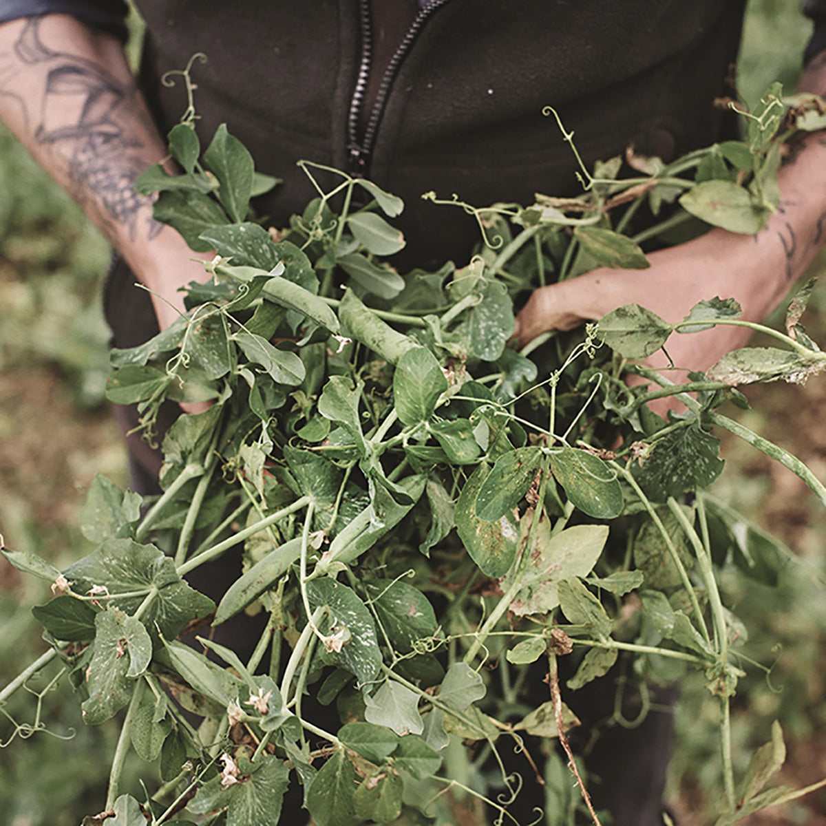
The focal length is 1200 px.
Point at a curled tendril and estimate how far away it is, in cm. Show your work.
Position in the image: (475, 215)
Edges: (430, 190), (504, 239)
Apparent size = √((504 − 430)² + (239 − 190)²) = 89 px
Real size ≈ 5.6 cm
Distance from the camera = focal length × real size ÷ apparent size = 1200 × 5.6 ÷ 89 = 75.5 cm
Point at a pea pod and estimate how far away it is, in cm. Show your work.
Position in the image: (286, 294)
Edges: (218, 264), (337, 321)
Apparent size = √((337 − 218)² + (321 − 264)²) = 132 px
Real size ≈ 7.2 cm
Distance from the camera = focal length × real size ÷ apparent size = 1200 × 7.2 ÷ 132 = 65.5 cm
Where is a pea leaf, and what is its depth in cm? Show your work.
Position in the image: (140, 579)
Edges: (83, 557), (206, 614)
Apparent size = √((206 − 83)² + (614 − 557)²) = 136 px
Real size ≈ 7.2 cm
Distance from the camera = focal length × real size ÷ apparent size = 1200 × 7.2 ÷ 136 = 63.5 cm
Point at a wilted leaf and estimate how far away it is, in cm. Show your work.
Position in the image: (484, 532)
Edges: (467, 480), (501, 575)
Apparent size = √((501 − 467)² + (575 − 480)²) = 101 px
Real size ≈ 5.4 cm
Distance from the camera = focal length × real size ÷ apparent size = 1200 × 5.4 ÷ 101 = 64.2 cm
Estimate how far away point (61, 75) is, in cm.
91.5
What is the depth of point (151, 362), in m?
0.737
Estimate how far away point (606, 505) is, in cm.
63.6
